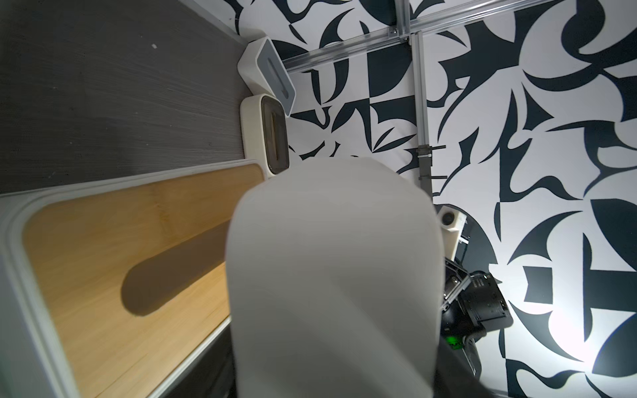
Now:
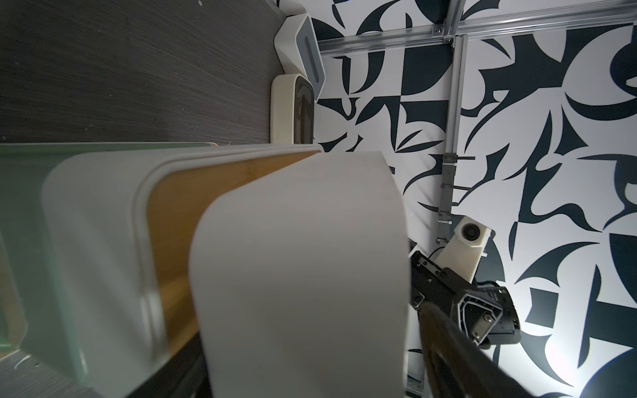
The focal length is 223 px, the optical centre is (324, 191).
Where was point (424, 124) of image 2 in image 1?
[395, 121]
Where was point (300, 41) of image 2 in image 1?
[264, 63]
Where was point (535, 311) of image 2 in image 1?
[532, 289]
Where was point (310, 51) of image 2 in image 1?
[275, 71]
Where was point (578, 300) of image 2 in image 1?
[572, 272]
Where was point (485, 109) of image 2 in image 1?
[450, 98]
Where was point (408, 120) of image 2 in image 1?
[380, 120]
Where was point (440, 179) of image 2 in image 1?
[418, 172]
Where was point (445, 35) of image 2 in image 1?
[401, 34]
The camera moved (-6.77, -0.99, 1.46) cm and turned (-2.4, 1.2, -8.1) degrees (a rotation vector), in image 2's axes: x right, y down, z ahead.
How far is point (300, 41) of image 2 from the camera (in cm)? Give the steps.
In image 1: (264, 63)
Lens distortion: small, but non-square pixels can throw off triangulation
Depth by eye ≈ 55.7 cm
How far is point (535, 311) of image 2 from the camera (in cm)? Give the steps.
In image 1: (532, 289)
Lens distortion: small, but non-square pixels can throw off triangulation
Depth by eye ≈ 61.5 cm
